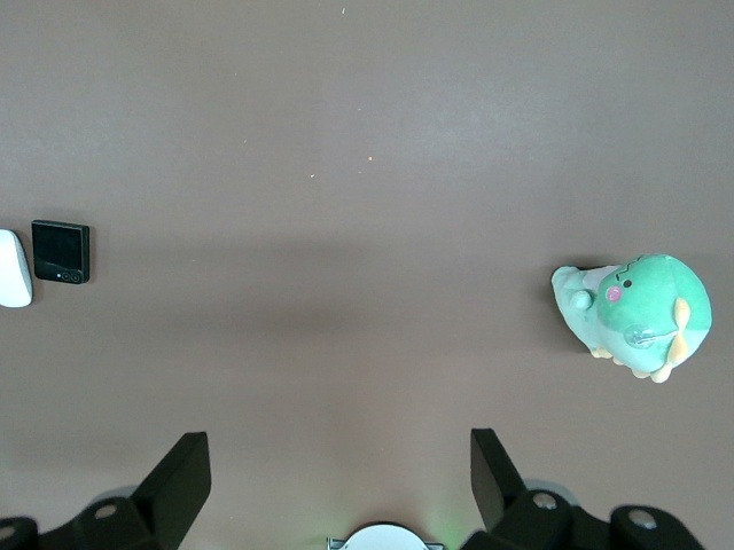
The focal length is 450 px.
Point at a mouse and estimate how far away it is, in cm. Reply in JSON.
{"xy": [12, 268], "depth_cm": 61.5}
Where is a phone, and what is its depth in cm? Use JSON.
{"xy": [60, 252], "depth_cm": 61.3}
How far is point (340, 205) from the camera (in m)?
0.599
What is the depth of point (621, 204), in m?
0.580
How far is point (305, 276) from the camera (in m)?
0.624
